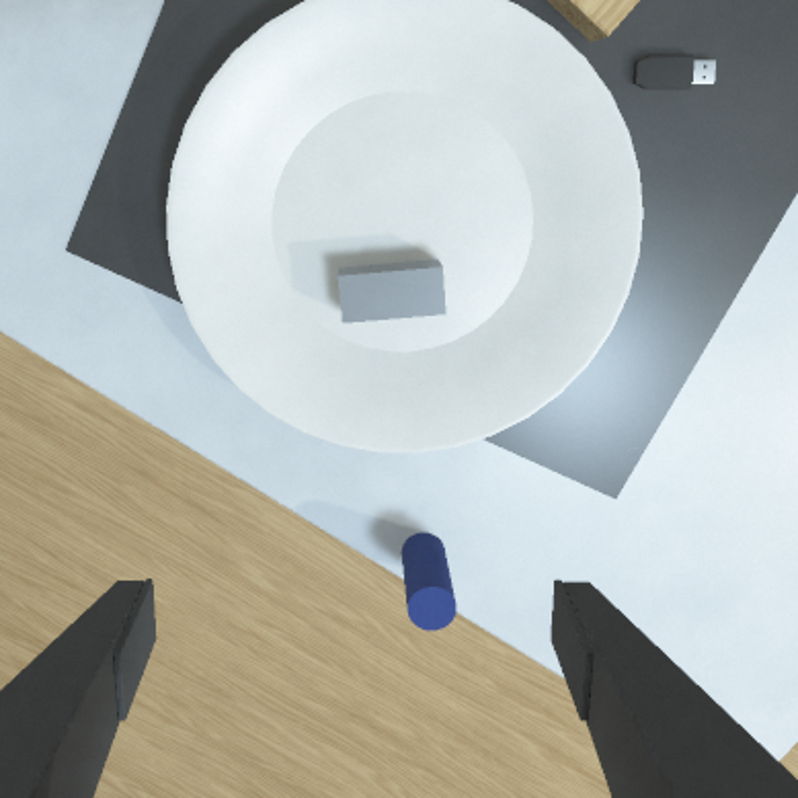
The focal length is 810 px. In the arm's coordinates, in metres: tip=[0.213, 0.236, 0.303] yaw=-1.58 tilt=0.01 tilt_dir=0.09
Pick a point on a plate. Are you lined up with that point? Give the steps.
Plate: pixel (405, 177)
Where the gripper would land: (355, 276)
Gap right in the picture ≈ 0.027 m
Gap up in the picture ≈ 0.049 m
Picture right, in the arm's axes = (cos(yaw), sin(yaw)) = (cos(-1.58), sin(-1.58)) = (-0.009, -1.000)
Picture up, in the arm's axes = (-sin(yaw), cos(yaw)) = (1.000, -0.009)
Move = gap right × picture right + gap up × picture up = 0.027 × (-0.009, -1.000) + 0.049 × (1.000, -0.009) = (0.049, -0.027) m
Target = tip + move = (0.213, 0.236) + (0.049, -0.027) = (0.262, 0.209) m
Distance to move = √(0.049² + (-0.027)²) = 0.056 m
Lined up (within 0.02 m)? 0.056 ≥ 0.02, so no
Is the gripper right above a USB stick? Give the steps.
USB stick: pixel (673, 72)
Where the gripper would land: (355, 276)
Gap right in the picture ≈ 0.165 m
Gap up in the picture ≈ 0.104 m
Picture right, in the arm's axes = (cos(yaw), sin(yaw)) = (cos(-1.58), sin(-1.58)) = (-0.009, -1.000)
Picture up, in the arm's axes = (-sin(yaw), cos(yaw)) = (1.000, -0.009)
Move = gap right × picture right + gap up × picture up = 0.165 × (-0.009, -1.000) + 0.104 × (1.000, -0.009) = (0.103, -0.166) m
Target = tip + move = (0.213, 0.236) + (0.103, -0.166) = (0.316, 0.070) m
Distance to move = √(0.103² + (-0.166)²) = 0.195 m
Lined up (within 0.02 m)? 0.195 ≥ 0.02, so no
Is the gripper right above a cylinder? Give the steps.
Cylinder: pixel (427, 583)
Where the gripper would land: (355, 276)
Gap right in the picture ≈ 0.039 m
Gap up in the picture ≈ -0.164 m
Picture right, in the arm's axes = (cos(yaw), sin(yaw)) = (cos(-1.58), sin(-1.58)) = (-0.009, -1.000)
Picture up, in the arm's axes = (-sin(yaw), cos(yaw)) = (1.000, -0.009)
Move = gap right × picture right + gap up × picture up = 0.039 × (-0.009, -1.000) + (-0.164) × (1.000, -0.009) = (-0.164, -0.038) m
Target = tip + move = (0.213, 0.236) + (-0.164, -0.038) = (0.049, 0.198) m
Distance to move = √((-0.164)² + (-0.038)²) = 0.168 m
Lined up (within 0.02 m)? 0.168 ≥ 0.02, so no
